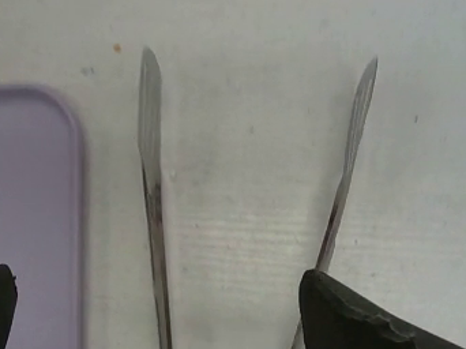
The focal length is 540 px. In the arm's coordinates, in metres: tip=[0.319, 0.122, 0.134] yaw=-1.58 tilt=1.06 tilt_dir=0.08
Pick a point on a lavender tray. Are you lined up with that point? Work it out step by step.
Lavender tray: pixel (21, 243)
Where the gripper would land if it went straight down: (203, 295)
Gap right in the image ~ -0.097 m
Gap up in the image ~ 0.027 m
Image right, in the arm's axes = (cos(yaw), sin(yaw)) = (cos(-1.58), sin(-1.58)) = (-0.009, -1.000)
Image up, in the arm's axes = (-sin(yaw), cos(yaw)) = (1.000, -0.009)
Move = gap right * image right + gap up * image up = -0.097 * (-0.009, -1.000) + 0.027 * (1.000, -0.009) = (0.028, 0.097) m
Target = tip + move = (0.319, 0.122) + (0.028, 0.097) = (0.347, 0.219) m
Length of the move = sqrt(0.028**2 + 0.097**2) = 0.101 m
Lined up (within 0.02 m)? 0.101 >= 0.02, so no
